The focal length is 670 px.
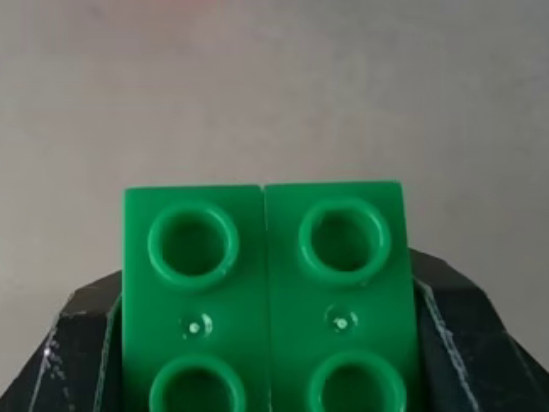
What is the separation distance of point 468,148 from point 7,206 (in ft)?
0.331

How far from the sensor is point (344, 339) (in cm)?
7.6

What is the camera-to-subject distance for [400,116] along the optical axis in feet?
0.515

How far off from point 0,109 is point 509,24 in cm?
12.4

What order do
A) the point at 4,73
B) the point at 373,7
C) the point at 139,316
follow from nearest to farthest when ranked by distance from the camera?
1. the point at 139,316
2. the point at 4,73
3. the point at 373,7

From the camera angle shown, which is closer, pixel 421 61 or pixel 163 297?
pixel 163 297

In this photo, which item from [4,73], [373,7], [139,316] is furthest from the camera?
[373,7]

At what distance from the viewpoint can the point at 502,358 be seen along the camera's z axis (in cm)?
7.0

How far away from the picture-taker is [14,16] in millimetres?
153

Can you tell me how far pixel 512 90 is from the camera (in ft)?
0.542

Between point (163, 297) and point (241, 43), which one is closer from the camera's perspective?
point (163, 297)

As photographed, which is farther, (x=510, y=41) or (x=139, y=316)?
(x=510, y=41)

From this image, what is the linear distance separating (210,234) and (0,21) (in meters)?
0.103

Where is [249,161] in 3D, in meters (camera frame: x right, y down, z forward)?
(-0.006, -0.009, 0.146)

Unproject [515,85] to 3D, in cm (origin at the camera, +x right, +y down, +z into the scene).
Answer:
(5.6, -2.8, 16.6)

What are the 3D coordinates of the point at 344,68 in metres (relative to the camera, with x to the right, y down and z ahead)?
(0.016, -0.032, 0.161)

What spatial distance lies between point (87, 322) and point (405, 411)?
36mm

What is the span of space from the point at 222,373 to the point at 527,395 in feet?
0.099

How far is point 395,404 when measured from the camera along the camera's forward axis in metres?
0.072

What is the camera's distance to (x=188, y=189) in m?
0.079

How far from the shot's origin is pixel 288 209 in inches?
3.13

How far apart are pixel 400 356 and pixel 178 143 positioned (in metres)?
0.083

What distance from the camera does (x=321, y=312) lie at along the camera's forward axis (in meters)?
0.076
